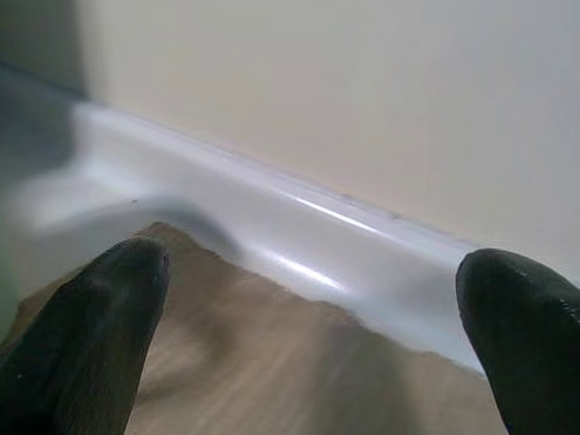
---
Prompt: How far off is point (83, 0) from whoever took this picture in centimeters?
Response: 21.8 cm

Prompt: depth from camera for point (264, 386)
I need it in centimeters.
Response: 14.3 cm

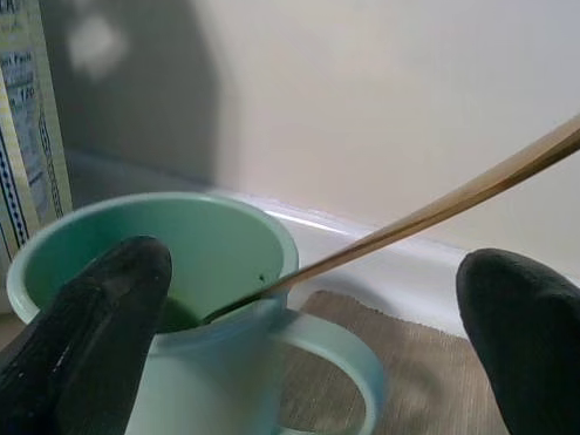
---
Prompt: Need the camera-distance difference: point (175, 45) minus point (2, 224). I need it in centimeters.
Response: 6.1 cm

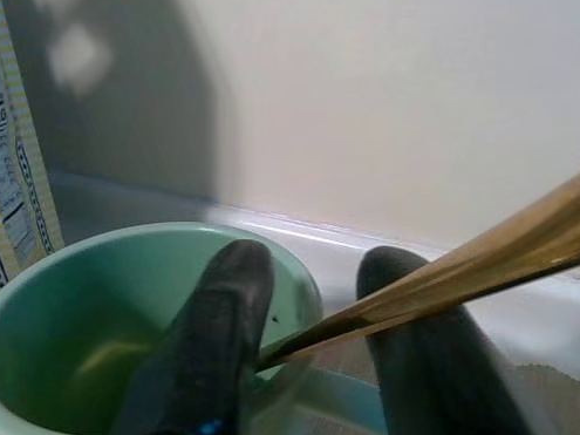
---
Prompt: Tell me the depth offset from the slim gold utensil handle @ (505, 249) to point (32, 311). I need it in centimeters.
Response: 6.7 cm

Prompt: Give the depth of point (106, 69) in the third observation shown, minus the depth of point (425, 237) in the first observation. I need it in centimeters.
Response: 7.4 cm

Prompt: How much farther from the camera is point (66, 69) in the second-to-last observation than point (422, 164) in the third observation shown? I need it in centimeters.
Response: 7.6 cm

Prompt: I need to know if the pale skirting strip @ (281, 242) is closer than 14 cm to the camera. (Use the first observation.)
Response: No

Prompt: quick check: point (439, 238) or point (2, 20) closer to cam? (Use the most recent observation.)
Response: Point (2, 20)

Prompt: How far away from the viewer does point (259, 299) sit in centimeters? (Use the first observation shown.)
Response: 17.3 cm

